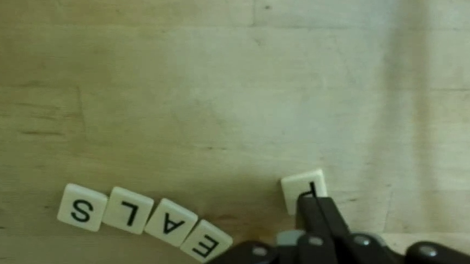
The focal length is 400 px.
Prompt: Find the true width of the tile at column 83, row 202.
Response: 1.9 cm

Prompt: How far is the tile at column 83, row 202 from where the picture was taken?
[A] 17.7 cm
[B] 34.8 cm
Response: [A] 17.7 cm

